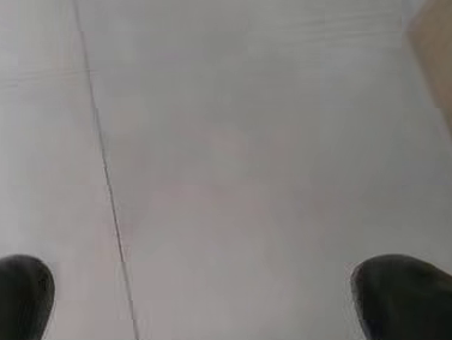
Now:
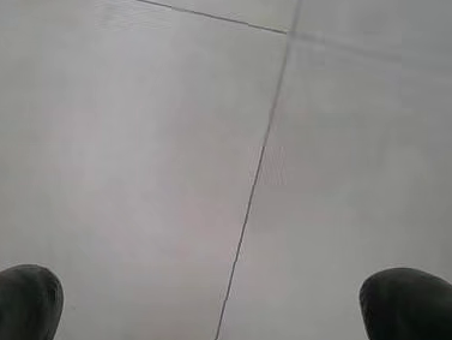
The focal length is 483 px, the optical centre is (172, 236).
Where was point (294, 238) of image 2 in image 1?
[165, 228]
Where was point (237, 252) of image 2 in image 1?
[123, 262]
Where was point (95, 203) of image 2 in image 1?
out of view
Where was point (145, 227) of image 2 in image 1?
hidden
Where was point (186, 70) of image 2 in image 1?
[10, 133]
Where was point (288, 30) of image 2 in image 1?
[83, 68]
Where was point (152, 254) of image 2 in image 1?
hidden
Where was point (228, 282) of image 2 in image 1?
[126, 292]
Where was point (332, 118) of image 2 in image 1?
[150, 119]
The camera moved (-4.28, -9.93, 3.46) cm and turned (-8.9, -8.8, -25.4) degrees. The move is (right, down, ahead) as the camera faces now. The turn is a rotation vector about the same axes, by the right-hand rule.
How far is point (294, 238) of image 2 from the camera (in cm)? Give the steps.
Match in image 1: (165, 228)
Lens distortion: small
With the camera's turn undone = (165, 228) rotated by (8.9, 8.8, 25.4) degrees = (259, 168)
Disparity in y = 168 - 238 = -70 px
Pixels from centre = 168 - 236 = -68 px
Depth = (focal length * move down - pixels from centre * move ahead) / disparity = (483 * (-9.93) - (-68) * 3.46) / (-70) = (-4796.19 - (-235.28)) / (-70) = -4560.91 / (-70) = 65.2 cm
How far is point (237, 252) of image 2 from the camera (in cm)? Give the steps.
Match in image 1: (123, 262)
Lens distortion: small
With the camera's turn undone = (123, 262) rotated by (8.9, 8.8, 25.4) degrees = (205, 182)
Disparity in y = 182 - 252 = -70 px
Pixels from centre = 182 - 236 = -54 px
Depth = (focal length * move down - pixels from centre * move ahead) / disparity = (483 * (-9.93) - (-54) * 3.46) / (-70) = (-4796.19 - (-186.84)) / (-70) = -4609.35 / (-70) = 65.8 cm
